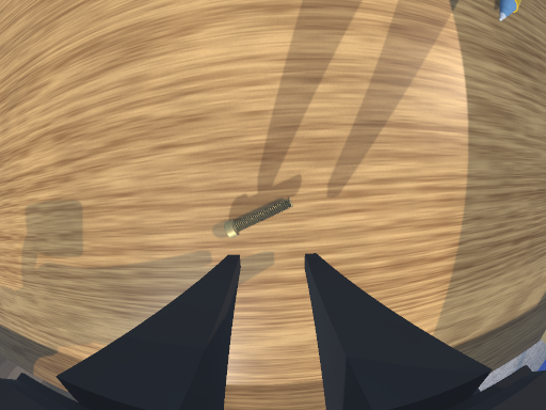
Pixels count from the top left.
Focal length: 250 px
Question: How far from the camera would you say the bolt at (255, 218) is?
Options: 0.108 meters | 0.073 meters
Answer: 0.108 meters

Question: If I'm looking through this camera, how far away is point (154, 152)?
Options: 0.069 meters | 0.105 meters
Answer: 0.105 meters

Question: Depth reading at point (161, 227)?
Options: 0.396 meters | 0.062 meters | 0.115 meters | 0.214 meters
Answer: 0.115 meters

Question: Checking: how far is point (55, 83) from my camera right now?
Options: 0.182 meters | 0.093 meters | 0.048 meters | 0.356 meters
Answer: 0.093 meters

Question: Depth estimate for point (383, 3), please.
Options: 0.150 meters | 0.086 meters
Answer: 0.086 meters

